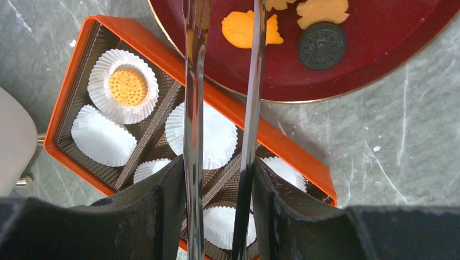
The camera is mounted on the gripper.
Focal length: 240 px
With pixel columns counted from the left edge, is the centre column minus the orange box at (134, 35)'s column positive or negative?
Positive.
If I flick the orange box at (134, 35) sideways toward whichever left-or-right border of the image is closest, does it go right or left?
Left.
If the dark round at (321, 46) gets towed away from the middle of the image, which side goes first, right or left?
Right.
